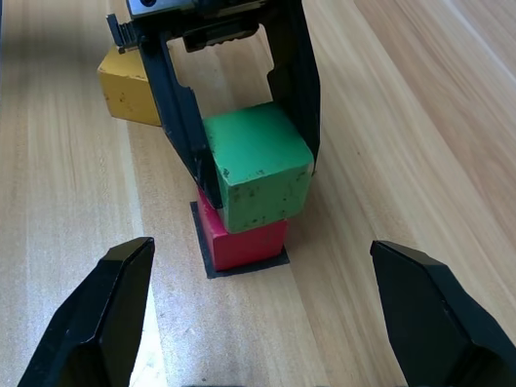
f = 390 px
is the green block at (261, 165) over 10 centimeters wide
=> No
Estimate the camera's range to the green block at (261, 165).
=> Maybe 16.7 centimeters.
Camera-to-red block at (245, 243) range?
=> Close to 20.8 centimeters.
